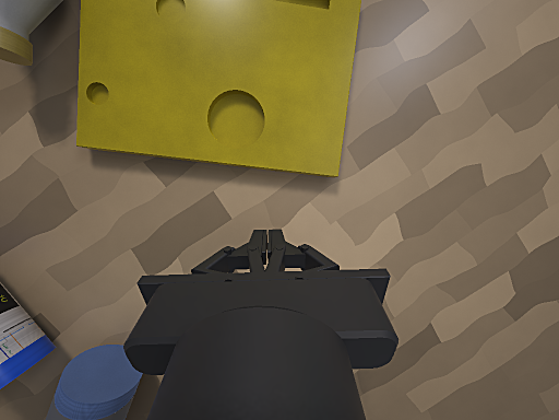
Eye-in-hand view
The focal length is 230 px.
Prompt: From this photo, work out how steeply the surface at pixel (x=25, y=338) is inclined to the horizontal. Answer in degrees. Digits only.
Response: 85

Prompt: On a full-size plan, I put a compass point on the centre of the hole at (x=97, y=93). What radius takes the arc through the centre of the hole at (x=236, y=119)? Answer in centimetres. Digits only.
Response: 11.2

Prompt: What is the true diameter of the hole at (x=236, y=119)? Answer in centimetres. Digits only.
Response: 4.8

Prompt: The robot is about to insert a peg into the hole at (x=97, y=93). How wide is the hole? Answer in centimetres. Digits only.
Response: 1.7

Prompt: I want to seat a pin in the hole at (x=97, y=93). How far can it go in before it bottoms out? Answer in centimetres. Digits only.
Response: 0.5

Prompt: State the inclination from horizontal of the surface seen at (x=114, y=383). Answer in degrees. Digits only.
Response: 90

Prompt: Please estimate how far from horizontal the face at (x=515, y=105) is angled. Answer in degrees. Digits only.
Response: 0

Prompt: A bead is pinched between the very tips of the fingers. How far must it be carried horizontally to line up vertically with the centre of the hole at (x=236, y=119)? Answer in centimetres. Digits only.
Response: 9.4

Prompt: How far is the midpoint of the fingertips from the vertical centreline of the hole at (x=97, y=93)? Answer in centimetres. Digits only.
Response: 17.4

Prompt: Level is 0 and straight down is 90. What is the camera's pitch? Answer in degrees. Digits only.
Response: 84

